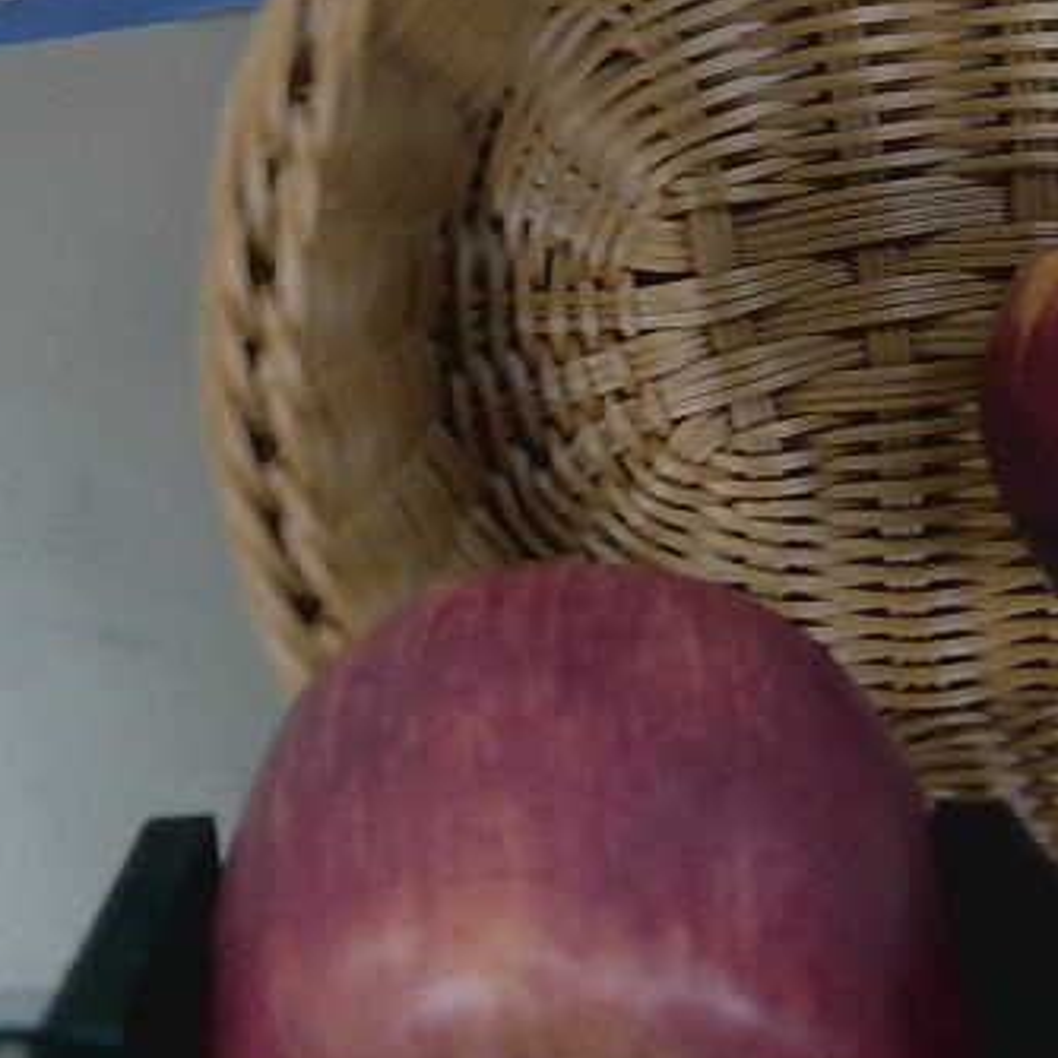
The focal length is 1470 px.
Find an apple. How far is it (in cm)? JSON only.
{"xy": [584, 834], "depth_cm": 12.9}
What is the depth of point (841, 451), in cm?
29.1
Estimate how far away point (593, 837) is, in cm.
12.8
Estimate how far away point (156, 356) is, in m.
0.286
